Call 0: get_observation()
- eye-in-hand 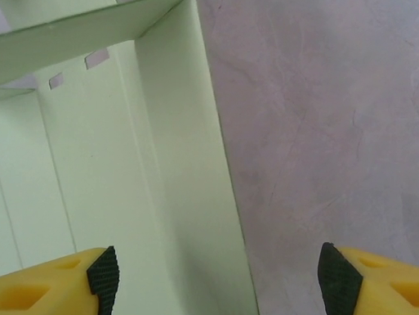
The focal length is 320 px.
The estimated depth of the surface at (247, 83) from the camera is 212 millimetres.
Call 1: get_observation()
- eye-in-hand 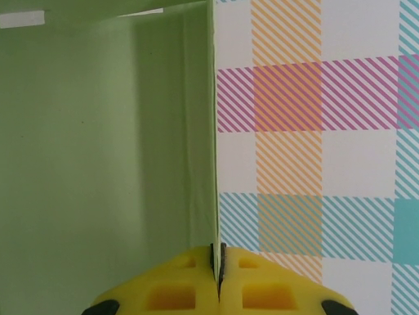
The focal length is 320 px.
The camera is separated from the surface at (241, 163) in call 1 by 454 millimetres.
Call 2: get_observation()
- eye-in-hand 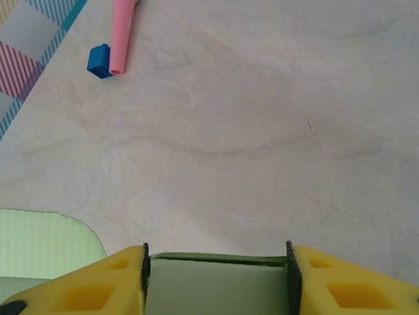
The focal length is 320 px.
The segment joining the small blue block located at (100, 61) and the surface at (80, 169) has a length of 166 millimetres.
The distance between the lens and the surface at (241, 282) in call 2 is 80 millimetres.
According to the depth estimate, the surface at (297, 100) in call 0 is 208 millimetres from the camera.
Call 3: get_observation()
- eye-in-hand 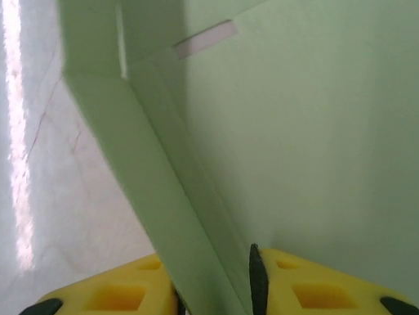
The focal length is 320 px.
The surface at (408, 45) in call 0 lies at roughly 203 millimetres from the camera.
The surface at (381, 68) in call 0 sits 204 millimetres from the camera.
